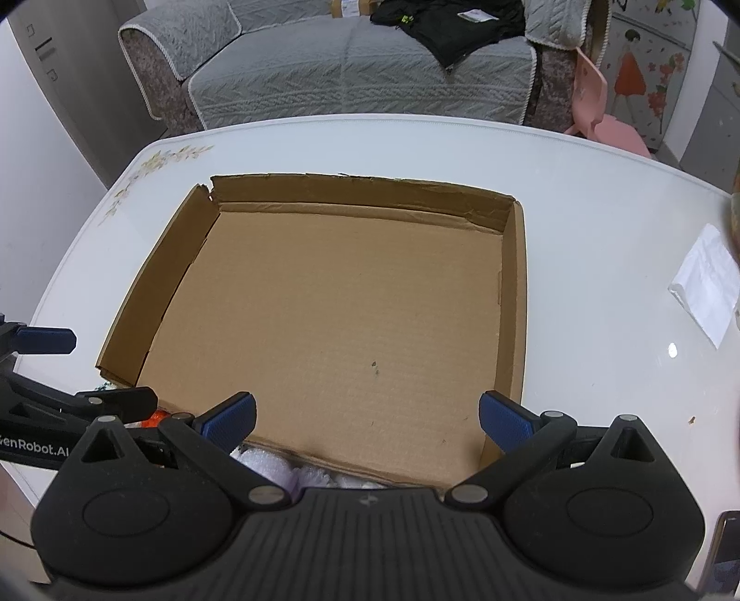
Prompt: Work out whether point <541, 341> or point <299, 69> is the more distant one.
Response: point <299, 69>

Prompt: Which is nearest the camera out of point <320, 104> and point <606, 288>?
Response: point <606, 288>

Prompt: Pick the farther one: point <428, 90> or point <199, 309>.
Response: point <428, 90>

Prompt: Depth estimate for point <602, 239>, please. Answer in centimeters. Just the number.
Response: 23.5

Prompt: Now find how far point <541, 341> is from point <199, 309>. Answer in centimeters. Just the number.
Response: 25.1

